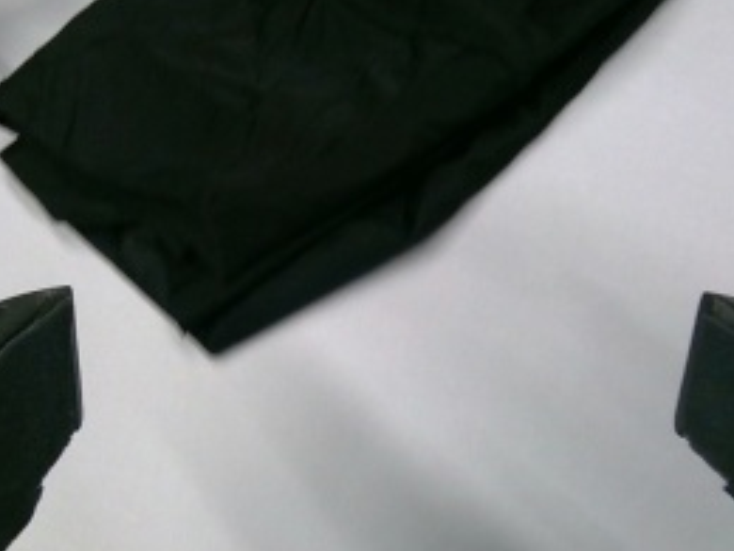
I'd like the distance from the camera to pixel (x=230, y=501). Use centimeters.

About 14.4 centimeters

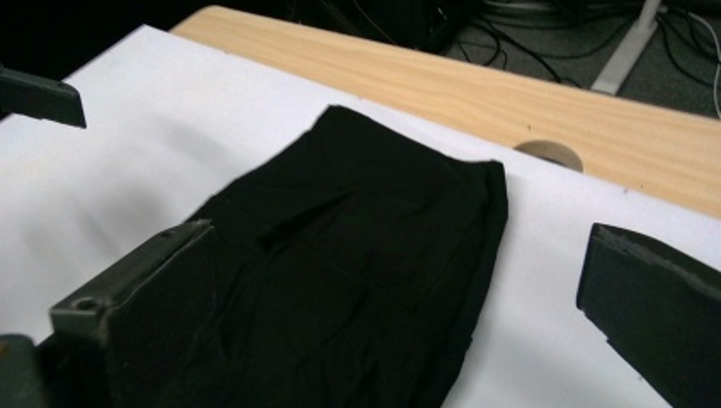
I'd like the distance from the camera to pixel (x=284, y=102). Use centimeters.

About 33.4 centimeters

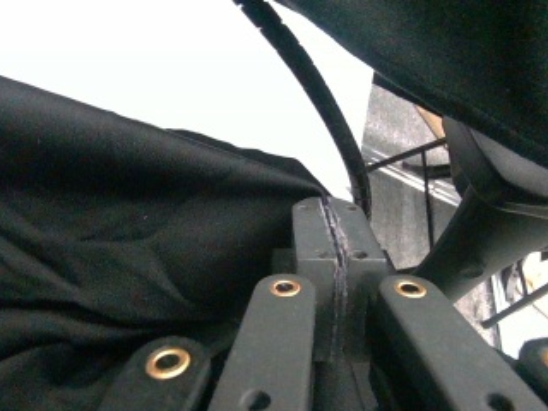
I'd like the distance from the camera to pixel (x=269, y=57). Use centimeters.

About 26.6 centimeters

